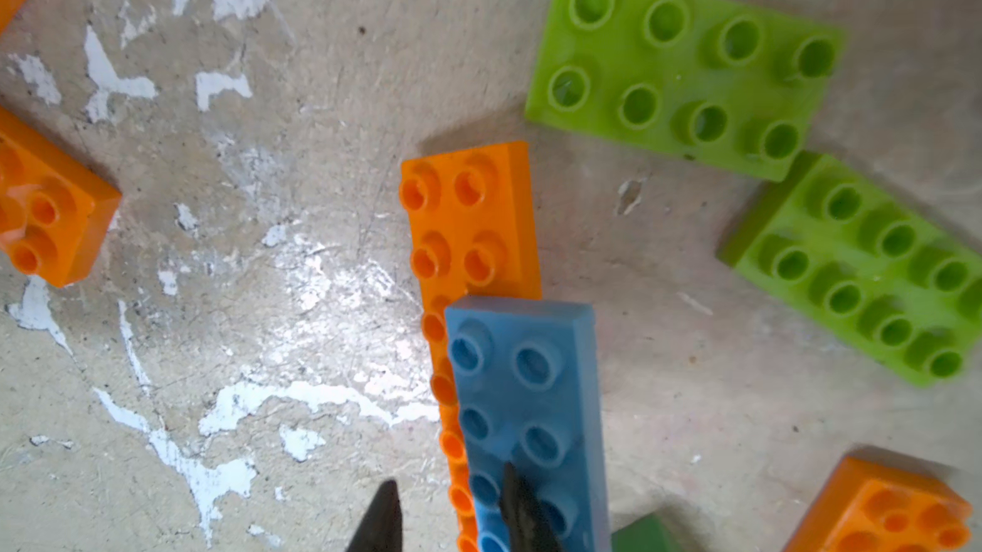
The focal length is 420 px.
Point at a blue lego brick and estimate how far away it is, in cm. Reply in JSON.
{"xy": [521, 346], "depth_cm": 8.2}
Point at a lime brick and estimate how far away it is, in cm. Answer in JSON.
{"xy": [671, 69], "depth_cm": 9.4}
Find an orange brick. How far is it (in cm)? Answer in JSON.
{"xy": [885, 516], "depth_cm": 12.2}
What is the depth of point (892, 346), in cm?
10.6
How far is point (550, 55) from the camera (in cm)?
9.6
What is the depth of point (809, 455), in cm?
13.3
